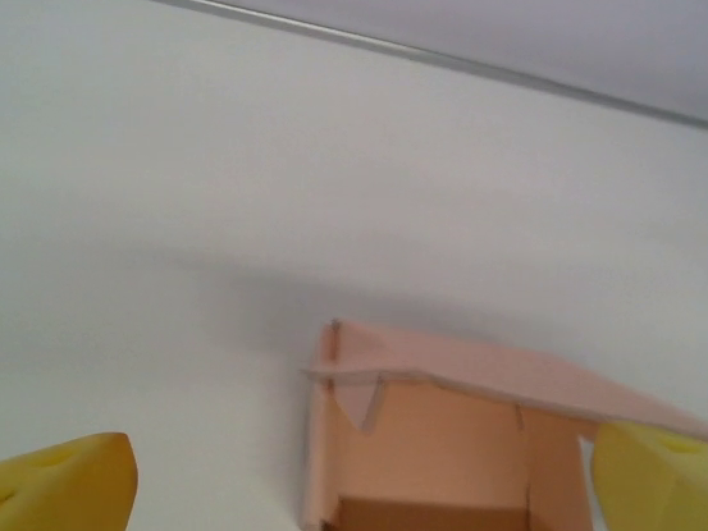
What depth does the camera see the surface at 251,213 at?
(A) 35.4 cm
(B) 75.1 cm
A
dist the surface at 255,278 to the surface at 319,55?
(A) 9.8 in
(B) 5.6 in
A
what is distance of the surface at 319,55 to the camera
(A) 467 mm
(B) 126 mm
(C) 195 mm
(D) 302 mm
A
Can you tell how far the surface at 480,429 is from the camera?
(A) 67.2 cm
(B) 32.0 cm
B
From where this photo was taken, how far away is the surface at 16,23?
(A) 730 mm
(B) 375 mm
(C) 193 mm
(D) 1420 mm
B
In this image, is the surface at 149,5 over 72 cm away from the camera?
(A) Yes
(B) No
B
